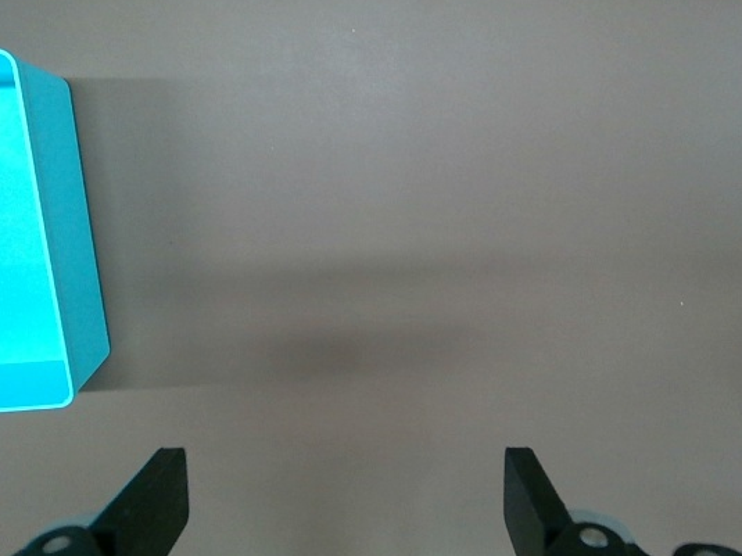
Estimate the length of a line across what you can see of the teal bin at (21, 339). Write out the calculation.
True size: about 32.4 cm
Edges: (21, 61), (21, 409)
Size in the image = 409 - 61 = 348 px
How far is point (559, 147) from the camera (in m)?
0.582
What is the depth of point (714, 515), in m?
0.691
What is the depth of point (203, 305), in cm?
59.8
